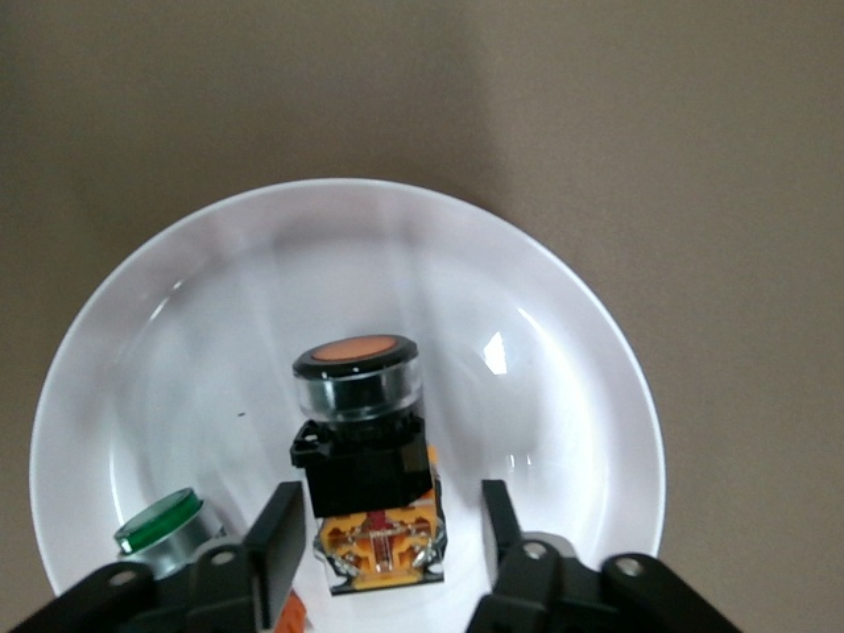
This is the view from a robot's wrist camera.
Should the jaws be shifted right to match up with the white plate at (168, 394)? no
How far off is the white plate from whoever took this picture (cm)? 15.7
